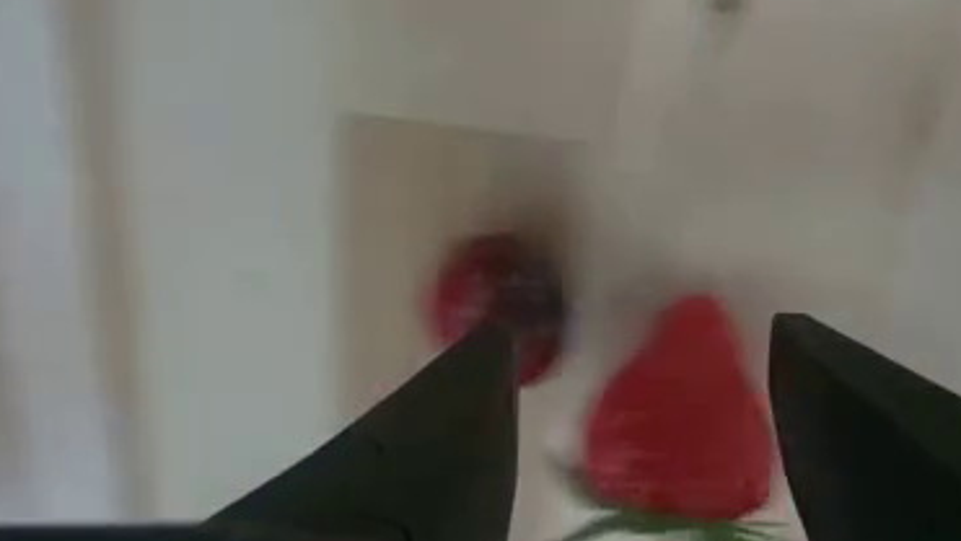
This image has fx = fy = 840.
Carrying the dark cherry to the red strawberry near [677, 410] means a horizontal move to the right in the frame.
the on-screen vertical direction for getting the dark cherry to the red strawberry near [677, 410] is down
